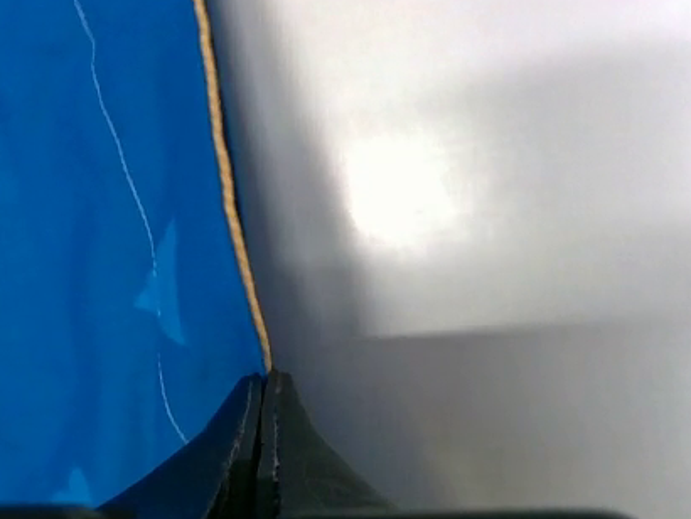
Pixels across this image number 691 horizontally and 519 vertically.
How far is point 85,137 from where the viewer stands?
0.595 ft

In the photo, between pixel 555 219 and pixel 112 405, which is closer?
pixel 555 219

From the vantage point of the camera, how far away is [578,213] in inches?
5.51

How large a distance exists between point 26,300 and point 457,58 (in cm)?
14.5

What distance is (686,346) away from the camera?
13.6cm

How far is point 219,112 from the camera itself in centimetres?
16.7

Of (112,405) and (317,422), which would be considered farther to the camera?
(112,405)

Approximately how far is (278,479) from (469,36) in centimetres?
10.1

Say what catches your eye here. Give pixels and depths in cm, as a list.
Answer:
- blue cloth (2, 197): 19.7 cm

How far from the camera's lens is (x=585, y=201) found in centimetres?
13.9

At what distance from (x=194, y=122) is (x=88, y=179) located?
1.48 inches

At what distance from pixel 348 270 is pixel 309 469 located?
0.08 meters

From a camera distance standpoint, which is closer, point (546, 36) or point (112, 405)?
point (546, 36)

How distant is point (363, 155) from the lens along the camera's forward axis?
15.6cm

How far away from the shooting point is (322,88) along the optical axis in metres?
0.16

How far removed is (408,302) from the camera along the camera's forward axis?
157mm

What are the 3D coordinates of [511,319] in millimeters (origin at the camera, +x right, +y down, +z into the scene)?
(36, 13, 148)

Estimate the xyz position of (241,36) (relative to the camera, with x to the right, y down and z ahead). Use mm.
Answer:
(-25, -54, 164)
